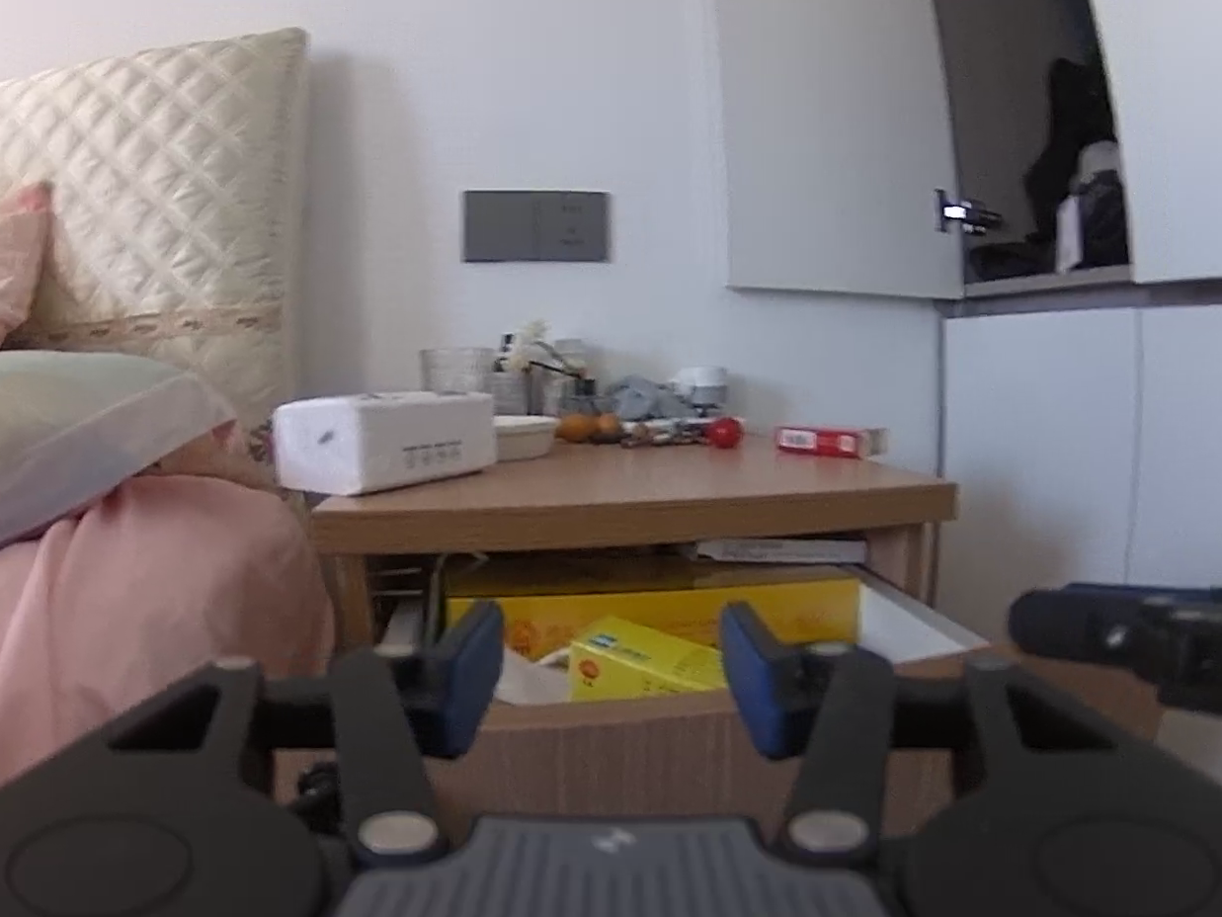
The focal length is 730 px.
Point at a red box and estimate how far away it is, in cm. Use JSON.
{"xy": [831, 443], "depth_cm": 59.7}
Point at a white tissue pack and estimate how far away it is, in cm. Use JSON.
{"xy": [369, 443], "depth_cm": 42.6}
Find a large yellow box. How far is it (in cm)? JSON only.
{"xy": [551, 599], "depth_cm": 42.4}
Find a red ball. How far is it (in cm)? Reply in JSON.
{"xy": [726, 434], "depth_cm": 66.8}
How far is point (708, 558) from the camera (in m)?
0.513
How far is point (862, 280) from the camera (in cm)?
90.4
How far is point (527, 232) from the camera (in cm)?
83.8
